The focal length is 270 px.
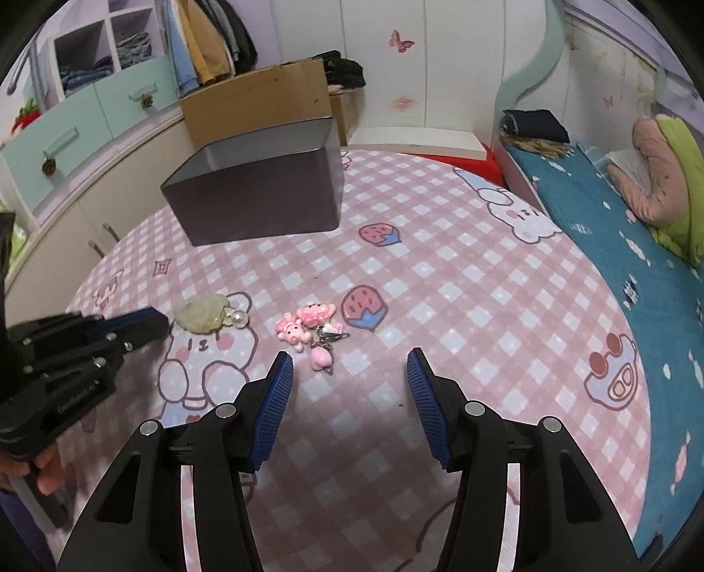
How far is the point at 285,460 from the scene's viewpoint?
0.11m

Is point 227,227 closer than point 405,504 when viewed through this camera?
No

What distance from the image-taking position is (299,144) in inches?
9.38

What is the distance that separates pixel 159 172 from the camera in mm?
693

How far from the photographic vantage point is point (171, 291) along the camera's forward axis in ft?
0.63

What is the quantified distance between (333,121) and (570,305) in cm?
23.4

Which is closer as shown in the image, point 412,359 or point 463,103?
point 412,359

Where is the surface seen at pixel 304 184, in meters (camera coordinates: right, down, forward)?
(-0.030, -0.076, 0.178)

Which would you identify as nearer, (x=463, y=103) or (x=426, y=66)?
(x=426, y=66)

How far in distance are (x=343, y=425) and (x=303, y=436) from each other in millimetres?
20

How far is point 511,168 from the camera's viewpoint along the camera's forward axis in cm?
95.7

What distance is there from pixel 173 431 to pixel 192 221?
190 mm

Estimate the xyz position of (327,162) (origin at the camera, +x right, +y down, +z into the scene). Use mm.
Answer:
(-14, -89, 170)

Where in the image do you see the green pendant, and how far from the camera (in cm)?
(203, 313), 16.2 cm

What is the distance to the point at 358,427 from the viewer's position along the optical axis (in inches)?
4.63

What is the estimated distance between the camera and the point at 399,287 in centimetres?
16.8

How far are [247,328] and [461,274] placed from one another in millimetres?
142

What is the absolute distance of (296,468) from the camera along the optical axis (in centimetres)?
10.7
